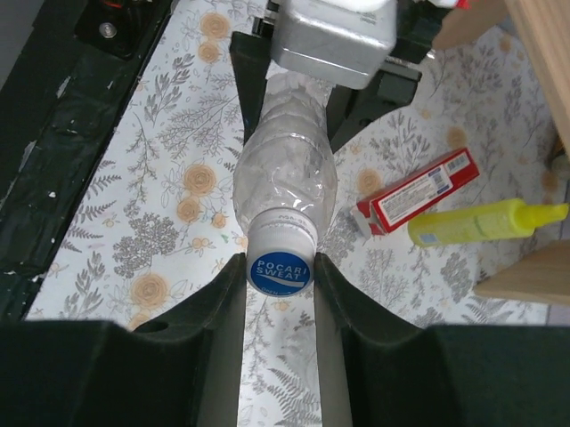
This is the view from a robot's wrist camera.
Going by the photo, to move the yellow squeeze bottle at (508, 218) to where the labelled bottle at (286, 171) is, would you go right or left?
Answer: Left.
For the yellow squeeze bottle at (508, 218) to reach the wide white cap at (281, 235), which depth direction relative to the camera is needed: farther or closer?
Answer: Closer.
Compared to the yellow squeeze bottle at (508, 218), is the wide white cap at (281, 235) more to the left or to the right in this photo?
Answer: Left.
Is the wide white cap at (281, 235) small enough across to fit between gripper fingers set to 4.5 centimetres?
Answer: Yes.
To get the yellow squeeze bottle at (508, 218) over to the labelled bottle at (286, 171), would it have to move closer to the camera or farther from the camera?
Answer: Closer.
